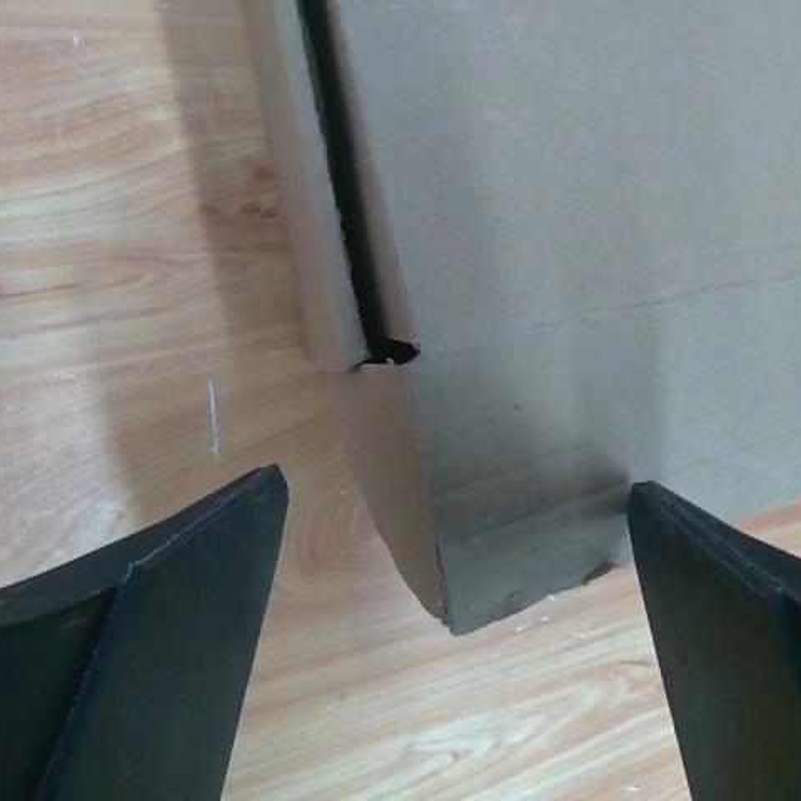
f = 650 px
Operator: How far sideways must you move the gripper to be aligned with the formed cardboard box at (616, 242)?
Robot: My estimate is 3.6 centimetres to the right.
Operator: What is the distance between the camera and the formed cardboard box?
Robot: The camera is 15.0 centimetres from the formed cardboard box.
